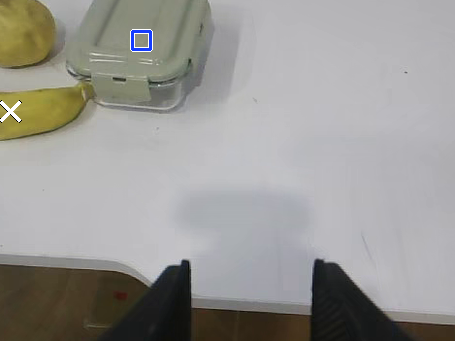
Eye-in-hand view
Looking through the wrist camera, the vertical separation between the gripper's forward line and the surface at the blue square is 2.9 cm up.
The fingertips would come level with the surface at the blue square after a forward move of 29.0 cm.
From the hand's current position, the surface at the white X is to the left.
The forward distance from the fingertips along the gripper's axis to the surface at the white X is 27.4 cm.
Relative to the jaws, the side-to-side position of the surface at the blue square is 7.9 cm left.
